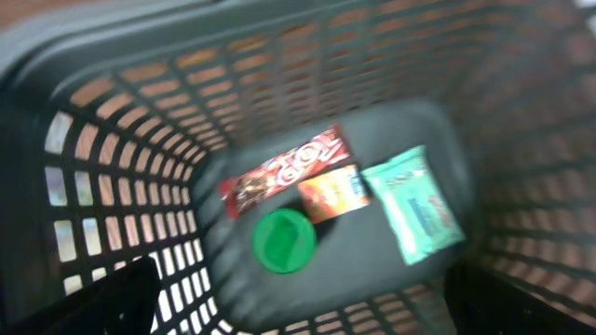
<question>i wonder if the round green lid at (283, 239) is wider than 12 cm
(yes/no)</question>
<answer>no</answer>
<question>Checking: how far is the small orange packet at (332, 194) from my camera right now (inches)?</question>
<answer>14 in</answer>
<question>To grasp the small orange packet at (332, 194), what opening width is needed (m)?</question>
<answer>0.07 m</answer>
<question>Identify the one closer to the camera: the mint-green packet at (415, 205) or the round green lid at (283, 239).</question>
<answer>the round green lid</answer>
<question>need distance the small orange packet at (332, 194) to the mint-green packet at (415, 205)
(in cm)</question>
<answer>10 cm</answer>
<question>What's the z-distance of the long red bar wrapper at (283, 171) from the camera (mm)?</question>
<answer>381 mm</answer>
